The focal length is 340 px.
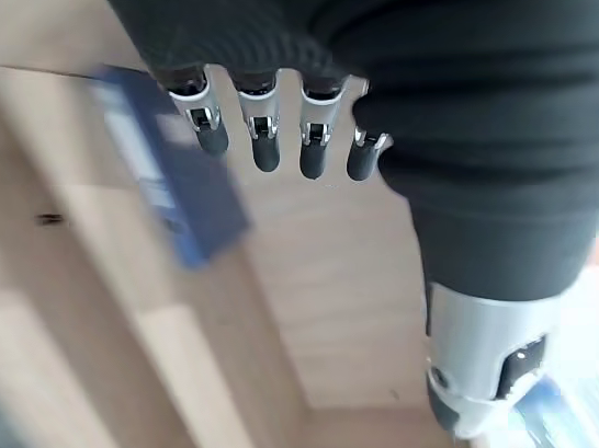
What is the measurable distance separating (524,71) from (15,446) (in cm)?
91.3

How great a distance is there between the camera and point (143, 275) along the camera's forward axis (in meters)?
0.438

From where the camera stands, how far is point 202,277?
0.544 m

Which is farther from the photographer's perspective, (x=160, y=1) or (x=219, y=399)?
(x=219, y=399)

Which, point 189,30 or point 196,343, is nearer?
point 189,30

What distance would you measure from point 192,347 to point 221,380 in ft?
0.281

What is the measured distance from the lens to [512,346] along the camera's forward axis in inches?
2.70

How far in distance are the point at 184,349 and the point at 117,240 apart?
0.595 ft

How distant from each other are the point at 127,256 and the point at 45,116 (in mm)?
174

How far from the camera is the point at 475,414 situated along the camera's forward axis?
0.077m

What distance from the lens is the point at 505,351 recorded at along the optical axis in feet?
0.228

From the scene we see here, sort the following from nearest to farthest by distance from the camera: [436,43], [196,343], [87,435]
[436,43] → [196,343] → [87,435]

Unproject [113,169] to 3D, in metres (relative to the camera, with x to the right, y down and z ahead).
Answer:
(-0.233, -0.068, 0.432)

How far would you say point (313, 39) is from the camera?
6.6 cm

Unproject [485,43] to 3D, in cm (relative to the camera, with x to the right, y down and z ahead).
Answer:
(2.4, -2.3, 4.8)

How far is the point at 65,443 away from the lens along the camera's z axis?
629 millimetres

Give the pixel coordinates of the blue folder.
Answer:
(165, 182)

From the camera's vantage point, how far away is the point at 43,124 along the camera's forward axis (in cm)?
37.1
